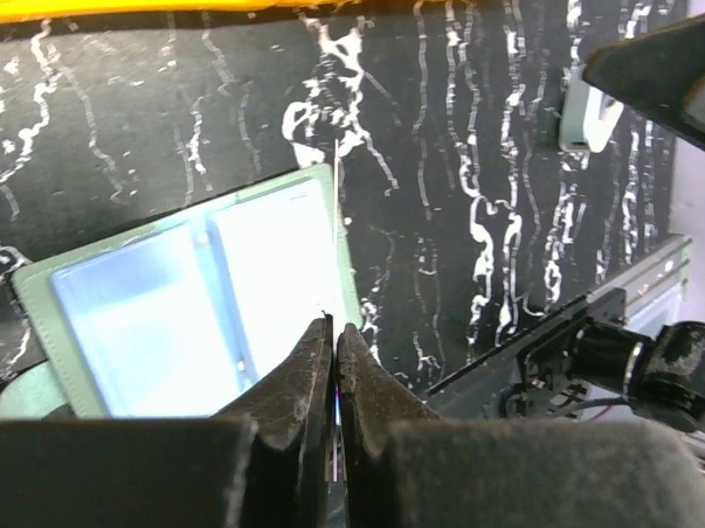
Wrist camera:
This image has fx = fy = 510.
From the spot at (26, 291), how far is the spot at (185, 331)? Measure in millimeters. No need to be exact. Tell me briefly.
Just about 68mm.
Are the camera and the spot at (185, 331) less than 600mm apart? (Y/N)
Y
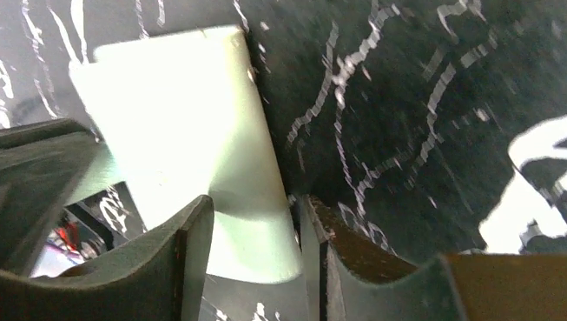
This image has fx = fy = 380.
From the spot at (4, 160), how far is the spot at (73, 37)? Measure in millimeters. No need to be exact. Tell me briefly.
Just about 84mm.
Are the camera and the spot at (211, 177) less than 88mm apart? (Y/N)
N
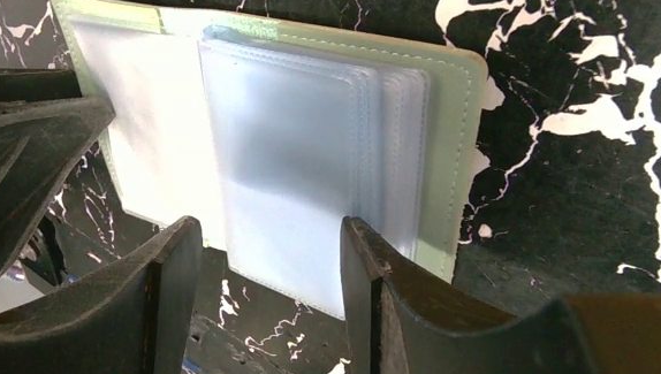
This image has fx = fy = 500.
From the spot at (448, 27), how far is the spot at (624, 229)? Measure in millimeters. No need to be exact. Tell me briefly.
Just about 67mm.
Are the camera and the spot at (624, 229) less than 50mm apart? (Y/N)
N
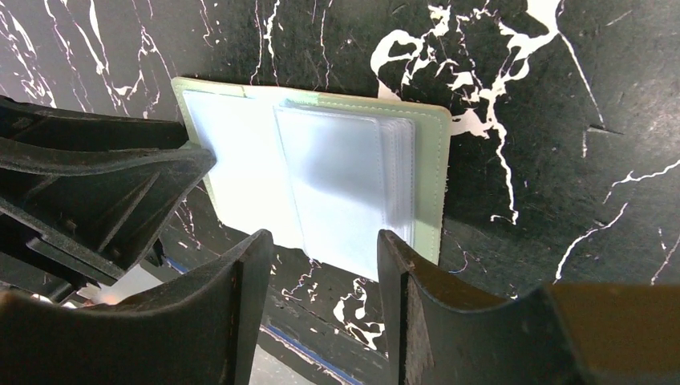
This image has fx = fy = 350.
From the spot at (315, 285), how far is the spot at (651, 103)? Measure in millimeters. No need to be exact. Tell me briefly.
Just about 206mm.
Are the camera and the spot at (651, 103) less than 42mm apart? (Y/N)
N
